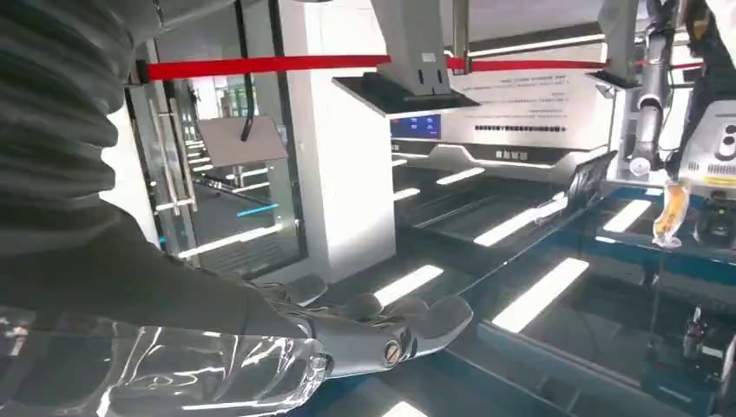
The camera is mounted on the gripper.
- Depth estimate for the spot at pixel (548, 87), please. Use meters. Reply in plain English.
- Estimated at 5.80 m.
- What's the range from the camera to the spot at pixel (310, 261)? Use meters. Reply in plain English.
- It's about 3.80 m away.
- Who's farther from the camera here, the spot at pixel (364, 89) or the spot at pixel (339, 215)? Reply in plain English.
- The more distant is the spot at pixel (339, 215).
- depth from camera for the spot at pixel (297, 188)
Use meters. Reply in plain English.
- Estimated at 3.65 m.
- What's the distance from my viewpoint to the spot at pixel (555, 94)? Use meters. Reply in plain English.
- It's 5.75 m away.
